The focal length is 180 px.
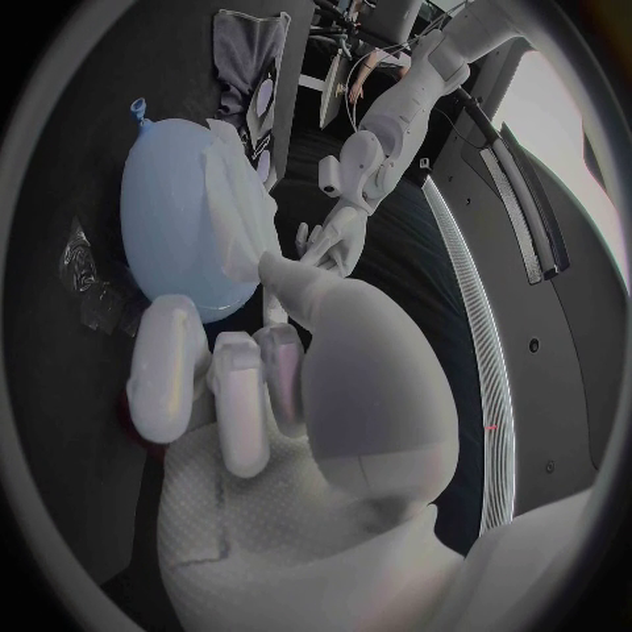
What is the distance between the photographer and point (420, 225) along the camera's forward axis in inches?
62.23

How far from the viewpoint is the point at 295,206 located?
108.5cm

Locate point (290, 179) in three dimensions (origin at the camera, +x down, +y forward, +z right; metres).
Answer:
(-0.820, 1.199, -0.160)

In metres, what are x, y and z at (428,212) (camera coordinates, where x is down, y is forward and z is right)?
(-1.046, 1.844, 1.491)

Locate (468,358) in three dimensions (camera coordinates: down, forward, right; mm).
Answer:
(276, 1070, 1235)

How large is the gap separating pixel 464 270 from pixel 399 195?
0.972 metres

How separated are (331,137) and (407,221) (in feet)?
4.596

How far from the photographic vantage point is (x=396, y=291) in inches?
41.64

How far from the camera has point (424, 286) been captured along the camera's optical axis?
1.181 m

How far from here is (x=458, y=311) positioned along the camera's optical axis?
4.048 ft

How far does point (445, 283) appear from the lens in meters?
1.311

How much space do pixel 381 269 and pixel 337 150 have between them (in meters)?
1.467

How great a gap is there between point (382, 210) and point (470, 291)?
1.021m

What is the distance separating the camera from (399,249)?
4.111 feet

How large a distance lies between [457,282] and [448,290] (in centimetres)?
28.4

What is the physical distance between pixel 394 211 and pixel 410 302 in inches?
34.13

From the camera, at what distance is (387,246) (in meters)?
1.212

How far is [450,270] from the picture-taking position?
1.449 meters
